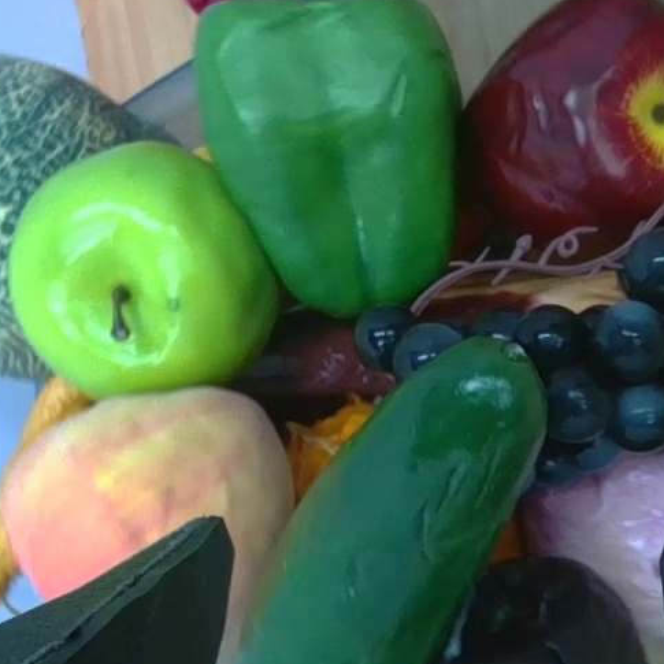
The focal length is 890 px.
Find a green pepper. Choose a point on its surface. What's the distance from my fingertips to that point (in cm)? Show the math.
Where the fingertips would meet: pixel (447, 554), depth ≈ 14.9 cm
Green pepper: pixel (326, 78), depth ≈ 22.6 cm
Ahead = object depth − fingertip depth = 22.6 − 14.9 = 7.7 cm
Right of the fingertips ≈ -3.1 cm
Down from the fingertips ≈ -11.2 cm
Total distance = √(ahead² + right² + down²) = √(7.7² + (-3.1)² + (-11.2)²) = 13.9 cm
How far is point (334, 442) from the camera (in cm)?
28.0
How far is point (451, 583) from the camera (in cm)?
19.1
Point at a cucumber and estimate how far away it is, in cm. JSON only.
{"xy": [412, 499], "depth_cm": 17.5}
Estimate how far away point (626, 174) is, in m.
0.23
